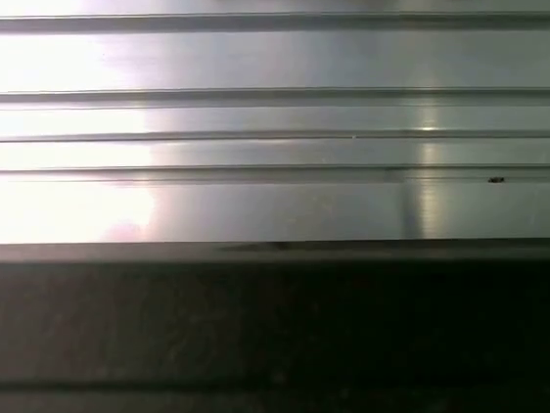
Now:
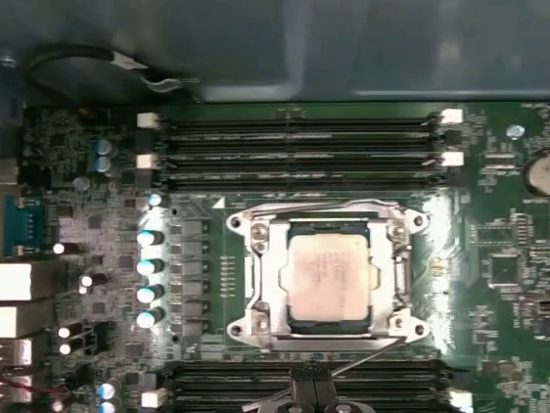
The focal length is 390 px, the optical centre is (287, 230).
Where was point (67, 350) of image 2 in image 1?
out of view
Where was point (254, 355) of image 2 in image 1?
out of view
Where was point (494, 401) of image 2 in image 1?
out of view
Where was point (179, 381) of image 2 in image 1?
out of view
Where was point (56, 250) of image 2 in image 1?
out of view
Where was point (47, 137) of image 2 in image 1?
out of view
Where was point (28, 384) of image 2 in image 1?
out of view
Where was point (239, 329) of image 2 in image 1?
out of view
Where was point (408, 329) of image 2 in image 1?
out of view
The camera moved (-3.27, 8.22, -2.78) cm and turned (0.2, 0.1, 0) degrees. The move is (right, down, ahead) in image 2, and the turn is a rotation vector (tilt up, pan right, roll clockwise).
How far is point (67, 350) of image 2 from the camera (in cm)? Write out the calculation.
In image 1: out of view, so can't triangulate
Depth by eye ≈ 19.0 cm
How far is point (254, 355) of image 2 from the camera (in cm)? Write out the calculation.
In image 1: out of view, so can't triangulate
Depth by eye ≈ 20.0 cm
